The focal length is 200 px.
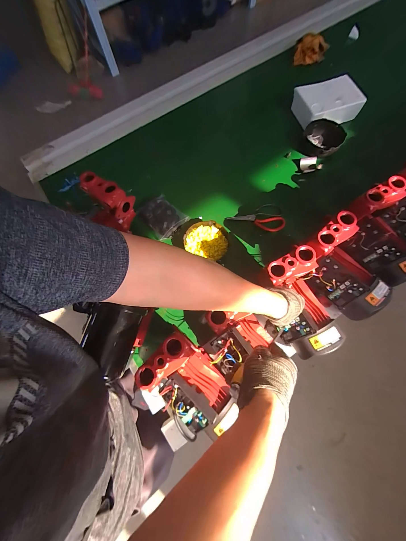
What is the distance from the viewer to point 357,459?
1.06 meters

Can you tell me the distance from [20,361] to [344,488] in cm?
156.2

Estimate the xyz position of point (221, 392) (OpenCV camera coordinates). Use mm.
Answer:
(42, 273, 451)

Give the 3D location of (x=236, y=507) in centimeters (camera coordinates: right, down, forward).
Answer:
(2.8, 20.4, 17.3)

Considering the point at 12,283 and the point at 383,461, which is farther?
the point at 383,461

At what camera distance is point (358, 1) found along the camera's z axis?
80.3 centimetres

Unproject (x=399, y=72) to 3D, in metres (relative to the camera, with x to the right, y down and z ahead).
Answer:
(0.811, -0.817, 0.829)

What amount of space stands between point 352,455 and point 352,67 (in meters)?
1.87

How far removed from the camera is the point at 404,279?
50.5 centimetres

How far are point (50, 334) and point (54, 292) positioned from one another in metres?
0.07

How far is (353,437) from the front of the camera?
1.10 m

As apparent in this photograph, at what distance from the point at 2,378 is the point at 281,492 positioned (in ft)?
4.80

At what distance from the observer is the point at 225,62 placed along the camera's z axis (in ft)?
2.79

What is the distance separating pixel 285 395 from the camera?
0.25 metres

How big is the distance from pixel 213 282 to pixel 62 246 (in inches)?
7.05

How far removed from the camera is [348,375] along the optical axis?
44.31 inches

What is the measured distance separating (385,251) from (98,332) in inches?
28.36

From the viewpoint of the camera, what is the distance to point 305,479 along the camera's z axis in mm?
1023

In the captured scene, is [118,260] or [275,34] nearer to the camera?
[118,260]

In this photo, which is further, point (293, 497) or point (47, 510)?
point (293, 497)

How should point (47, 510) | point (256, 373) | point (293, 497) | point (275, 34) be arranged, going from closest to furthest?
point (47, 510) → point (256, 373) → point (275, 34) → point (293, 497)

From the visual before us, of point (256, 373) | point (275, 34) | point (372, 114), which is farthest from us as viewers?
point (372, 114)

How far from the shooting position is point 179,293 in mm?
274
